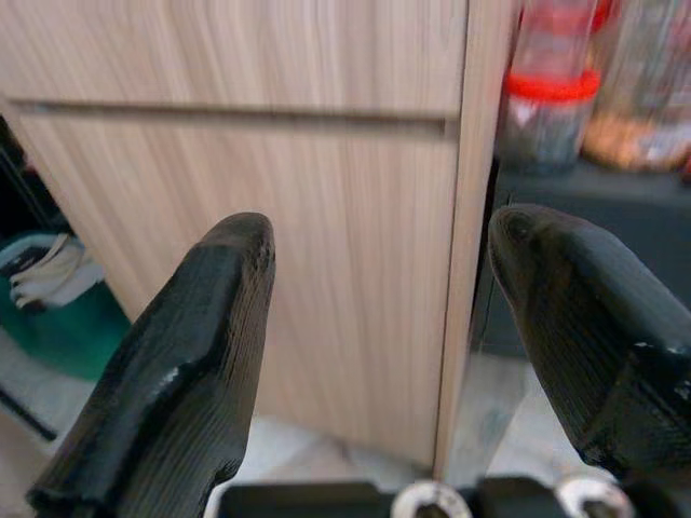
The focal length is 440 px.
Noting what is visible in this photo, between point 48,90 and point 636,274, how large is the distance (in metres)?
0.568

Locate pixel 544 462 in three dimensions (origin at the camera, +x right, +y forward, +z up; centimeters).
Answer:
(35.9, 77.7, -37.1)

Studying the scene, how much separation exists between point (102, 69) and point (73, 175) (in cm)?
18.6

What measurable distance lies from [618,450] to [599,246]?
1.17 inches

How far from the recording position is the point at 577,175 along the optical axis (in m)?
0.524

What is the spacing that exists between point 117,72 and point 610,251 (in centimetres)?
46.7

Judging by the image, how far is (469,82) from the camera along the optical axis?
0.986 feet

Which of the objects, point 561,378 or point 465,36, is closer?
point 561,378

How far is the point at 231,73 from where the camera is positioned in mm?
372

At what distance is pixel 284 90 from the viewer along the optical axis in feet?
1.191

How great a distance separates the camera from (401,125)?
348 mm

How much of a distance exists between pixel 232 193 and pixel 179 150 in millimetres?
68

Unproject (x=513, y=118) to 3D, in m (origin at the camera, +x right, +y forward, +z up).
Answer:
(0.195, 0.501, 0.155)

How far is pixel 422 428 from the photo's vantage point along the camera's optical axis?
627 mm

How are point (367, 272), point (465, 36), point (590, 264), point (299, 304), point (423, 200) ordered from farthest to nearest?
point (299, 304), point (367, 272), point (423, 200), point (465, 36), point (590, 264)

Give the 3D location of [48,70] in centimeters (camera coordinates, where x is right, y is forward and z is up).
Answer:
(-30.1, 45.1, 18.7)

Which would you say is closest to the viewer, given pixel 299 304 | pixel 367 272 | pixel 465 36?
pixel 465 36

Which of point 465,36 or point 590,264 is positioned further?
point 465,36

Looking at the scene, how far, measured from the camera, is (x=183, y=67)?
386mm

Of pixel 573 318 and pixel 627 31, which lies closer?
pixel 573 318

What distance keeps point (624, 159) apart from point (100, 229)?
68.1cm

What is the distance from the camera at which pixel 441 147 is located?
34.4 centimetres

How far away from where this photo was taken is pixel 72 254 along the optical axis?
1.018 meters
